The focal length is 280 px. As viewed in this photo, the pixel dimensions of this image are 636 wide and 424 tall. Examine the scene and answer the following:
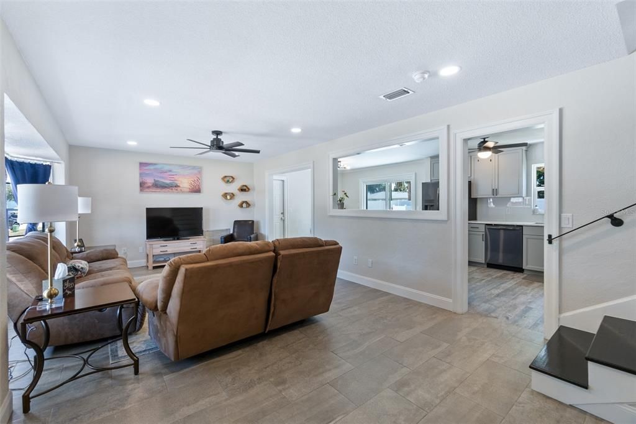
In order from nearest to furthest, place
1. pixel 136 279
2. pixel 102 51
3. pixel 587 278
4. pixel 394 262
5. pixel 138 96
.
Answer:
pixel 102 51 → pixel 587 278 → pixel 138 96 → pixel 394 262 → pixel 136 279

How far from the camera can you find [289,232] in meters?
8.02

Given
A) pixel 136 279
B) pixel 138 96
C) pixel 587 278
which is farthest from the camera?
pixel 136 279

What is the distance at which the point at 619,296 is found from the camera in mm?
2303

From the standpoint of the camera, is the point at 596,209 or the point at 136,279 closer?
the point at 596,209

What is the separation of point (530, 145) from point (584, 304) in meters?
4.03

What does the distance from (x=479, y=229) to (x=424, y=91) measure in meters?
3.79

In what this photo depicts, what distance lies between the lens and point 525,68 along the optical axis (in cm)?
240

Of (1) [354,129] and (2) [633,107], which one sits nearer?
(2) [633,107]

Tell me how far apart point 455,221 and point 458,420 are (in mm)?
2161

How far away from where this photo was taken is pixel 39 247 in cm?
279

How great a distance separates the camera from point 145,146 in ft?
17.6

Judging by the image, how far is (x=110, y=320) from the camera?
2.63 meters

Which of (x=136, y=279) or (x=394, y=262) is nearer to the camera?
(x=394, y=262)

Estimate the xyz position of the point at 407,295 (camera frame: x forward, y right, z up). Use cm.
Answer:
(385, 123, -114)

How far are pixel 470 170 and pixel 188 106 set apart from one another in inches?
216

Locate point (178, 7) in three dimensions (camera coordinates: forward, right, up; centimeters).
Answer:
(162, -81, 118)

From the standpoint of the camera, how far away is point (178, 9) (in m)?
1.64

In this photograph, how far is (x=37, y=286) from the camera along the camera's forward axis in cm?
234

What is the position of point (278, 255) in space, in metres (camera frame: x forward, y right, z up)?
(2.53, -0.35, -0.39)

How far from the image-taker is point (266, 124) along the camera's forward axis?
13.1ft

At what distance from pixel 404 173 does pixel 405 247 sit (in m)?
4.17

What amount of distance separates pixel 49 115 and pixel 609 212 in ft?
19.0
